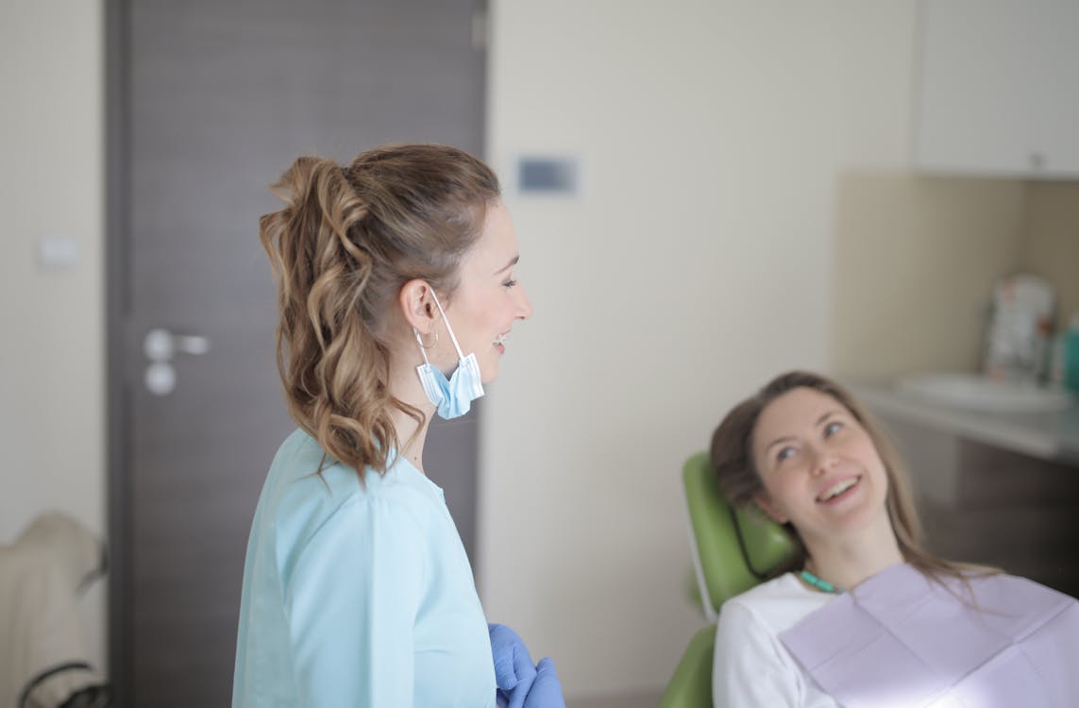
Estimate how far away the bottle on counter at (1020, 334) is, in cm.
300.2
